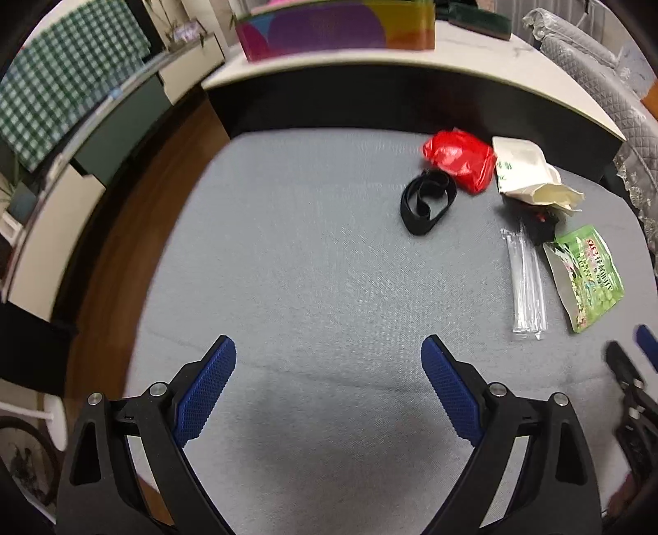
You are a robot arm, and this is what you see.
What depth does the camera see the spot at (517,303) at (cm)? ~16.6 centimetres
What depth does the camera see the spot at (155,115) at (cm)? ~83.4 centimetres
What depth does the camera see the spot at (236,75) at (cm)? ~23.2 centimetres
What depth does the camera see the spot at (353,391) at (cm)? ~16.4 centimetres
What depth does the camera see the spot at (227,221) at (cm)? ~24.8 centimetres
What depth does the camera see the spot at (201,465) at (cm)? ~14.8 centimetres
